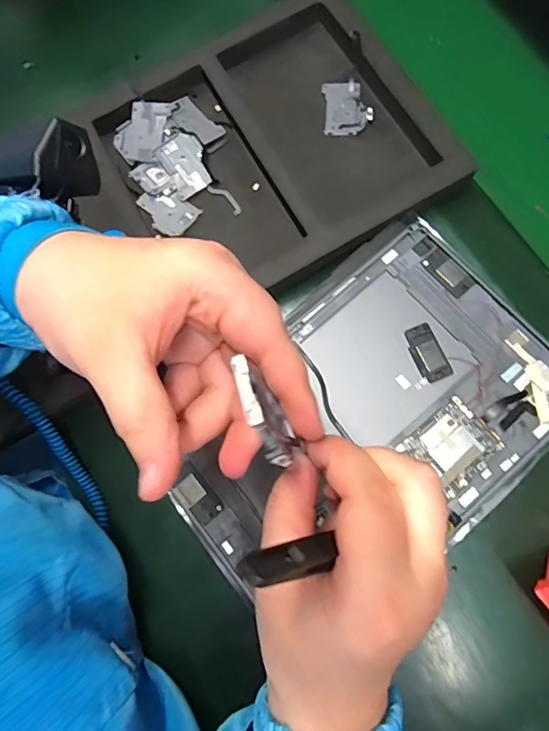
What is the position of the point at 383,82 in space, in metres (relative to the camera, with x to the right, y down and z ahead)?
(0.088, -0.228, 0.364)

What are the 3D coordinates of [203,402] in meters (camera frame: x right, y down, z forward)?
(-0.029, 0.015, 0.196)

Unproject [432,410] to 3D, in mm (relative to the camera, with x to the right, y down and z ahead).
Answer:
(106, 30, 320)

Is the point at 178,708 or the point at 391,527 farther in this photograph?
the point at 178,708

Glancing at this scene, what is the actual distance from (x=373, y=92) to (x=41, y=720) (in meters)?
0.44

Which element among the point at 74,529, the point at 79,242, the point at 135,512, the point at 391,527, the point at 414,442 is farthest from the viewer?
the point at 135,512

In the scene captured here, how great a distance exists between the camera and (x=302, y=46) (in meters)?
0.39

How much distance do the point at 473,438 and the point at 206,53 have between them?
1.185 ft

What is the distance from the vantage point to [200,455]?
1.071 feet

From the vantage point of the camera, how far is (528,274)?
0.36m

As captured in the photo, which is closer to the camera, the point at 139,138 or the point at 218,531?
the point at 218,531

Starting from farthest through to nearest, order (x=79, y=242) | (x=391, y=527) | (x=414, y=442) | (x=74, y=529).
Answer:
(x=414, y=442) → (x=74, y=529) → (x=79, y=242) → (x=391, y=527)

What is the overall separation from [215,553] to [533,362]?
24.6cm

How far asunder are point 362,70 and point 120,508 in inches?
15.29

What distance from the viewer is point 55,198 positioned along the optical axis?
214mm

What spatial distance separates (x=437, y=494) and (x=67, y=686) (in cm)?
18.4

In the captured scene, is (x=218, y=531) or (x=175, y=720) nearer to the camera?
(x=175, y=720)

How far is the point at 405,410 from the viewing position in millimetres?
323

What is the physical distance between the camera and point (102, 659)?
0.801ft

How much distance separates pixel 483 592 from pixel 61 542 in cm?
26.3

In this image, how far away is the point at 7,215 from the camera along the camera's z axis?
0.18 m

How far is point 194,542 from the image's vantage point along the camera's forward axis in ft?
1.14

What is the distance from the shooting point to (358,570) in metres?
0.16
